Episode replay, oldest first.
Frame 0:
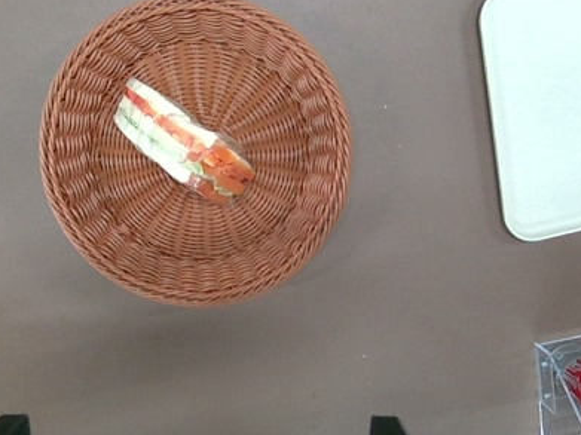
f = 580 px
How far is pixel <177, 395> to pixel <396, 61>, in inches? 17.1
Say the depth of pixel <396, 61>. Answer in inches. 23.5
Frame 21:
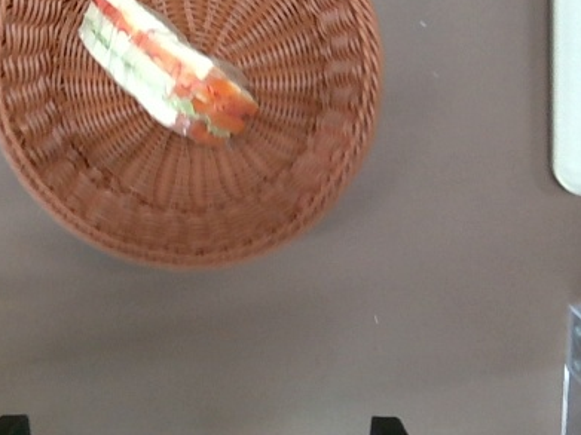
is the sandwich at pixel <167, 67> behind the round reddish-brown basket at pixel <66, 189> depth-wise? No.
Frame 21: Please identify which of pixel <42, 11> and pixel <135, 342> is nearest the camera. pixel <42, 11>
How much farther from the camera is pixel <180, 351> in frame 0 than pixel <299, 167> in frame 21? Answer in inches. 5.7
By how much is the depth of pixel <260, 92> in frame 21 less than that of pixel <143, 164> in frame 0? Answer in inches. 4.2
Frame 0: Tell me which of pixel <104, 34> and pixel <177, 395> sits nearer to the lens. pixel <104, 34>
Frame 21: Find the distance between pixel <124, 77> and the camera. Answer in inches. 15.2
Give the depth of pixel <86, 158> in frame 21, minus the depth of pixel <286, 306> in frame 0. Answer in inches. -6.3
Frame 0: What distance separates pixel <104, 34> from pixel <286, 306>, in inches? 13.1
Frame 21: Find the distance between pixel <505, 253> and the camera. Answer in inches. 22.3
